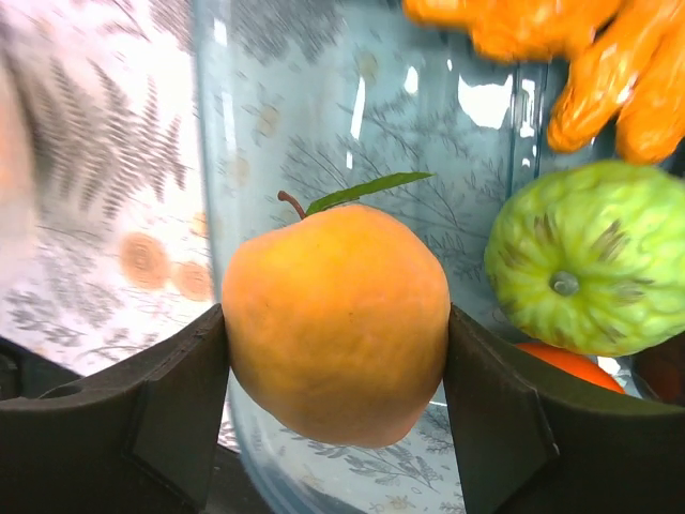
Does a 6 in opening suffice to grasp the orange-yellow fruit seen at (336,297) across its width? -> yes
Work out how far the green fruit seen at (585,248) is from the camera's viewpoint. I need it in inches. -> 5.3 in
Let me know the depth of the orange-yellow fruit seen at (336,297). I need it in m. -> 0.109 m
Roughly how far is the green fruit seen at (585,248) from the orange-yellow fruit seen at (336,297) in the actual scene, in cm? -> 8.5 cm
